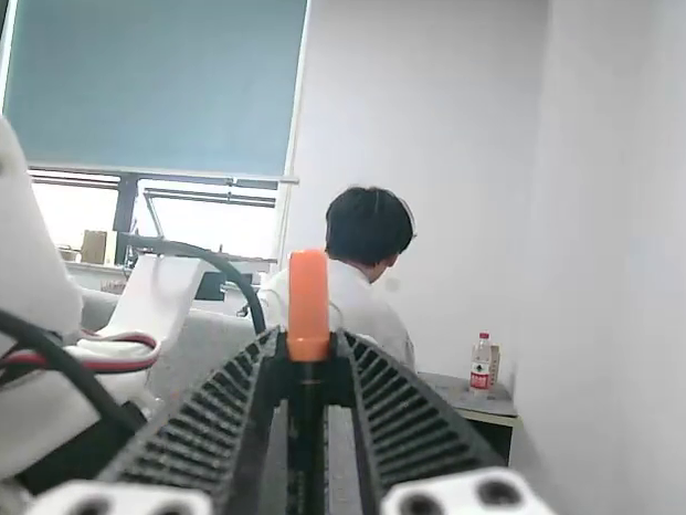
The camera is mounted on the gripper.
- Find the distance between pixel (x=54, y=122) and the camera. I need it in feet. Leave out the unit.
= 7.8
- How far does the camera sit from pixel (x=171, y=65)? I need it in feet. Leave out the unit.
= 7.5
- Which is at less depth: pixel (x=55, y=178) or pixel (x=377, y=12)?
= pixel (x=377, y=12)
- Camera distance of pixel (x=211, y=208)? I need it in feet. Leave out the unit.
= 7.2
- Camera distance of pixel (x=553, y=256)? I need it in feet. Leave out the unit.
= 5.4
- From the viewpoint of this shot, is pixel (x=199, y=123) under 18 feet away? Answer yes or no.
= yes
